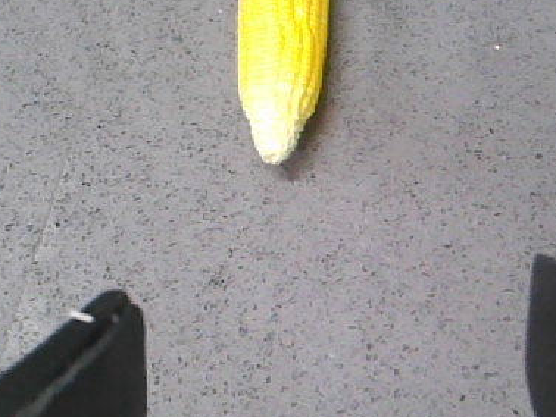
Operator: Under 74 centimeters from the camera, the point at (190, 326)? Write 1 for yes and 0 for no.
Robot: 1
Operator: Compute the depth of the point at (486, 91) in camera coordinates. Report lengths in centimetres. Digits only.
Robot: 38.0
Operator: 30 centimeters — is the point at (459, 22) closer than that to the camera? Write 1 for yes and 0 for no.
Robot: 0
